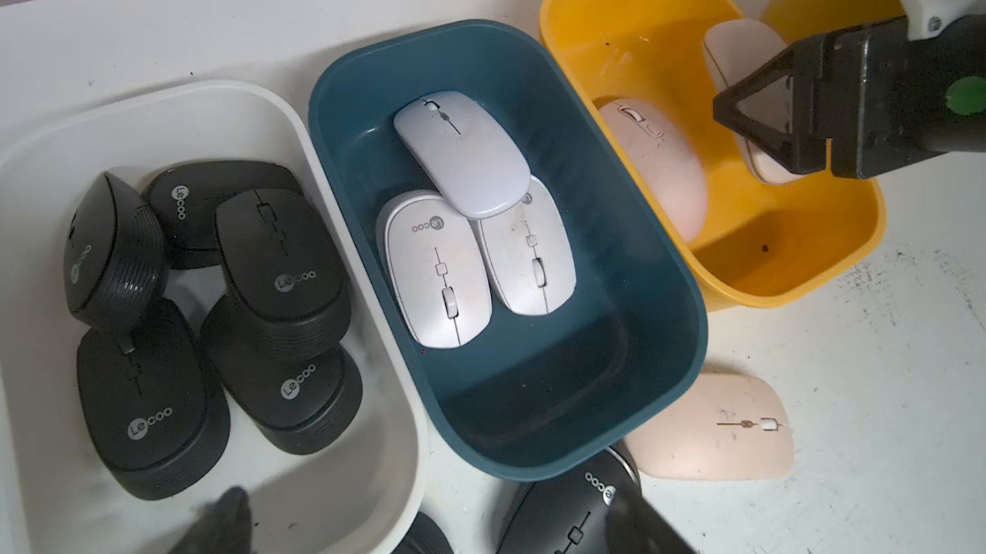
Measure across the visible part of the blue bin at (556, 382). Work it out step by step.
Actual span ≈ 24.8 cm
Opposite edges: (417, 32), (606, 445)
Apparent span = √((606 - 417)² + (445 - 32)²) = 454 px
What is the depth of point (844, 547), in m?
0.28
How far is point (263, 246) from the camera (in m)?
0.24
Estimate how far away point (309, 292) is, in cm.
23.1
